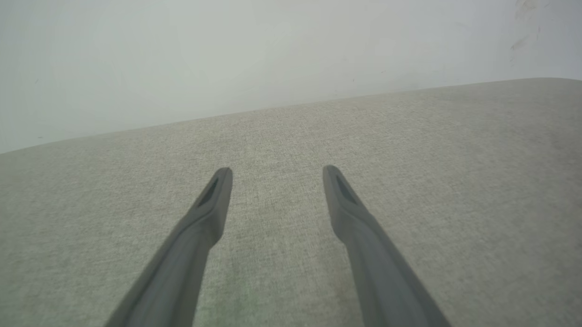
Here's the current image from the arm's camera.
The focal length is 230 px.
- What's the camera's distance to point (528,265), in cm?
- ~11.5 cm
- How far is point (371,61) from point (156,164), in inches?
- ~18.1 in
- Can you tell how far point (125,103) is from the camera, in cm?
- ~43.8 cm
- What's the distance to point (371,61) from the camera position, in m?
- ~0.484 m
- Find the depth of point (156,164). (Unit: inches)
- ~8.4 in
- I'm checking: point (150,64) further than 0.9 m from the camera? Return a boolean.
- False
